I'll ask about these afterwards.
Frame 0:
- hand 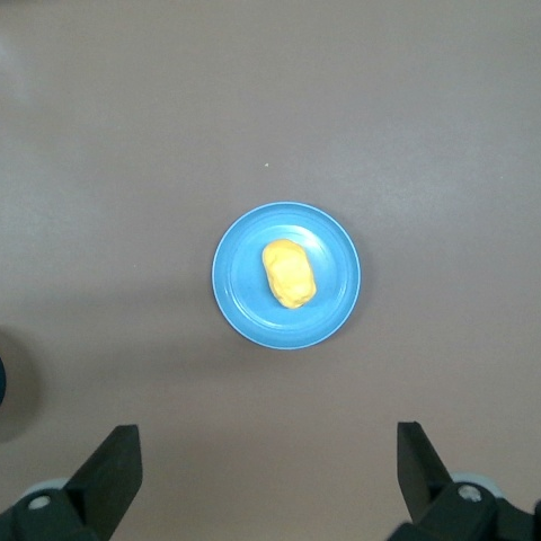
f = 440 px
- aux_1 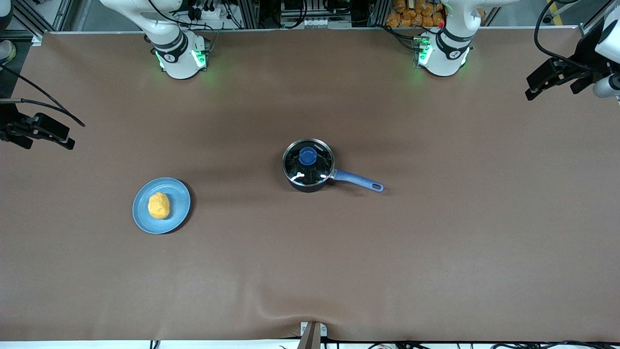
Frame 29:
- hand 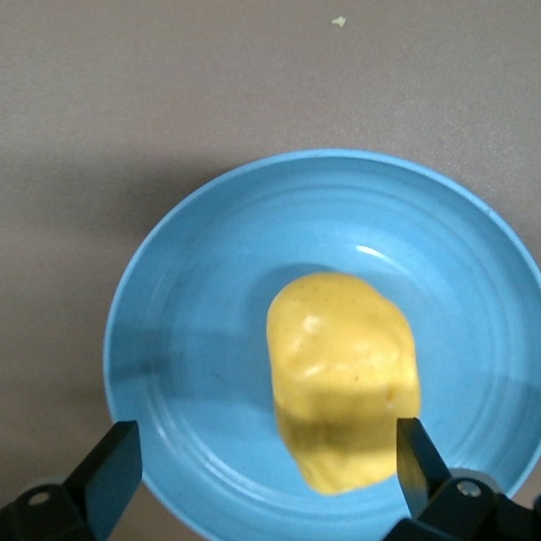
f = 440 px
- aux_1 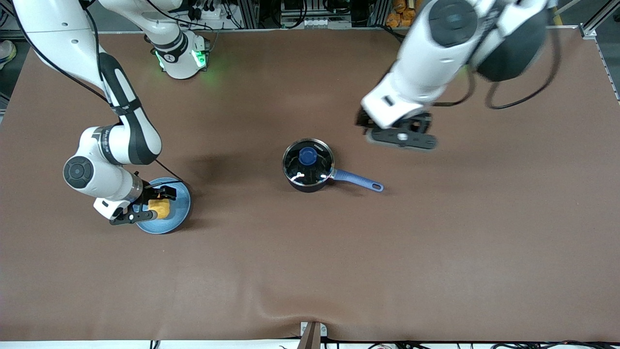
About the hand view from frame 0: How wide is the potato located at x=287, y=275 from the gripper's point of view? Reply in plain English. In reality, the potato located at x=287, y=275 is 58 millimeters wide.
